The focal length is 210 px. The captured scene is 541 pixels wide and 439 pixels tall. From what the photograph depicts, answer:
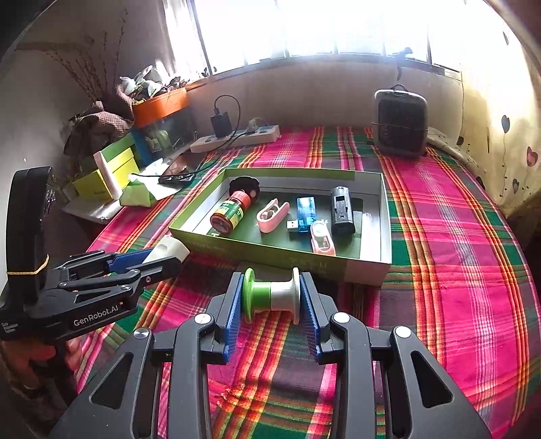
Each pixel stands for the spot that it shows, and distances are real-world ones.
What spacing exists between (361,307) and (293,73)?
1.977ft

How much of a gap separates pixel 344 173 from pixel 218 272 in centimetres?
20.0

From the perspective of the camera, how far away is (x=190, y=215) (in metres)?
0.266

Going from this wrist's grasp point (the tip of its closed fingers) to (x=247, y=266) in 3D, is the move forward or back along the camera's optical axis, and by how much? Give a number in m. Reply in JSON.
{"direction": "forward", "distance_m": 0.074}

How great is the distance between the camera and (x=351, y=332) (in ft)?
0.222

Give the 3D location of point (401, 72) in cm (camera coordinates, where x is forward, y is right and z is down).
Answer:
(35.2, 35.3, -41.1)

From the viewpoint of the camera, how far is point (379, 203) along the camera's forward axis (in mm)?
245

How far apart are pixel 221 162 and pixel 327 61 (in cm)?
40.9

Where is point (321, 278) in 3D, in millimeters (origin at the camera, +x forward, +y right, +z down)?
(186, 49, 49)

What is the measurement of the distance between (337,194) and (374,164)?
0.158m

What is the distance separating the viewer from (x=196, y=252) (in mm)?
239

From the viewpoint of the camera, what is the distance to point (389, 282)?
16.7 cm

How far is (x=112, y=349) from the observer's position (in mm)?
152

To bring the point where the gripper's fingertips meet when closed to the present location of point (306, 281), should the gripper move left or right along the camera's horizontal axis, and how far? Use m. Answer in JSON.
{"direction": "right", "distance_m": 0.019}

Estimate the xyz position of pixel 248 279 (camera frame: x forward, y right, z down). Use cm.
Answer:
(11.2, -1.1, 2.9)

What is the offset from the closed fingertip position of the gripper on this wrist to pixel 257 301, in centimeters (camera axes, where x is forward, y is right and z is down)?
(-2.0, -0.8, 0.4)

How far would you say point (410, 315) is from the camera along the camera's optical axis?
5.43 inches

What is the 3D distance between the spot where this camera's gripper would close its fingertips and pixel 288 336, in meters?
0.060

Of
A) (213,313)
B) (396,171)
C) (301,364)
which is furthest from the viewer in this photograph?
(396,171)

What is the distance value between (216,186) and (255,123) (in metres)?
0.305

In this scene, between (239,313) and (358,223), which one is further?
(358,223)

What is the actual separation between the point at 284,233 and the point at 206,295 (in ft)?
0.364

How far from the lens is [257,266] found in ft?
0.661

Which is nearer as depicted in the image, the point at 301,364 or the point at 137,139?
the point at 301,364

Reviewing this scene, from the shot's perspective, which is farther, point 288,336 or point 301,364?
point 288,336

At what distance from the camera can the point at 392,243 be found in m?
0.198

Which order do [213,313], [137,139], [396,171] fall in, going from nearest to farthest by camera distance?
[213,313]
[396,171]
[137,139]
